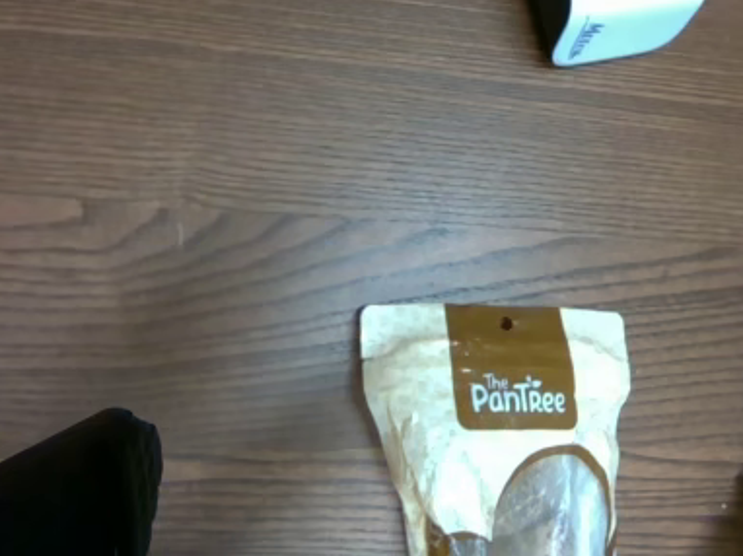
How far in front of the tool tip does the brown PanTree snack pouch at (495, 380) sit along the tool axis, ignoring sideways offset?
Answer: 17.8cm.
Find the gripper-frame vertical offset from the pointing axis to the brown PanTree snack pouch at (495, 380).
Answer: 13.6cm down.
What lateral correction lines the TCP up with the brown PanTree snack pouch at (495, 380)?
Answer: 2.1cm to the right.
